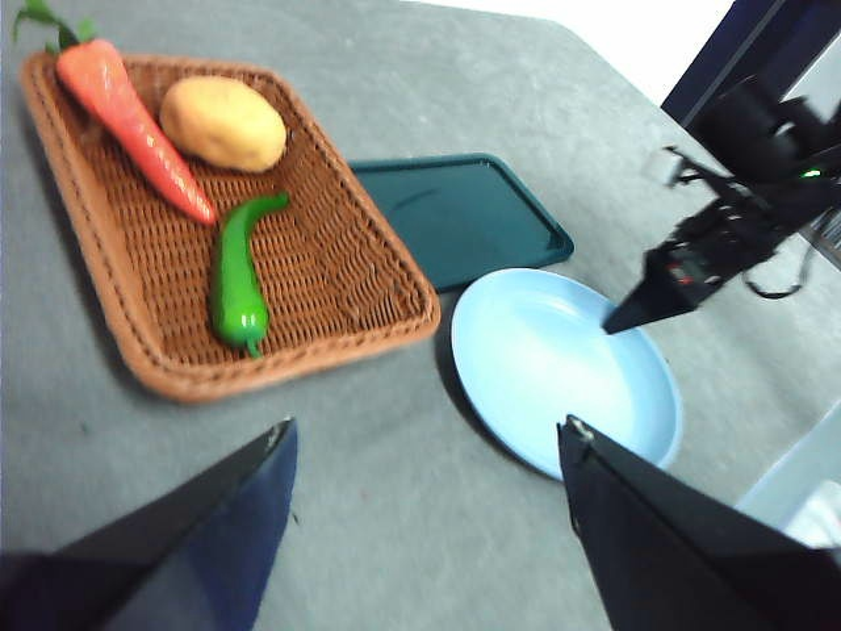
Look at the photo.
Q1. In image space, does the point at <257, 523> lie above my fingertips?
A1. no

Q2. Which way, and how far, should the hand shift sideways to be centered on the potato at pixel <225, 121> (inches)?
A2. left by 5.9 in

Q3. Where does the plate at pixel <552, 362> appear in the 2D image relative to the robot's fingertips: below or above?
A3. above

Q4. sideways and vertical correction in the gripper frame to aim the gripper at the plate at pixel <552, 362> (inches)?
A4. right by 4.1 in, then down by 5.7 in

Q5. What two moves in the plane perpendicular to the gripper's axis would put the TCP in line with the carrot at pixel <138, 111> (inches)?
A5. left by 7.8 in, then up by 2.3 in

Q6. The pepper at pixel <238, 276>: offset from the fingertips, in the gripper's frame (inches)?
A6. left by 4.8 in, then down by 1.5 in, then forward by 10.1 in

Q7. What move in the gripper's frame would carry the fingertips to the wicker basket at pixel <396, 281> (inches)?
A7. left by 1.0 in, then down by 2.0 in, then forward by 11.5 in

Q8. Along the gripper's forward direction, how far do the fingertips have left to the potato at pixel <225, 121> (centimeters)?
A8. 35.4 cm

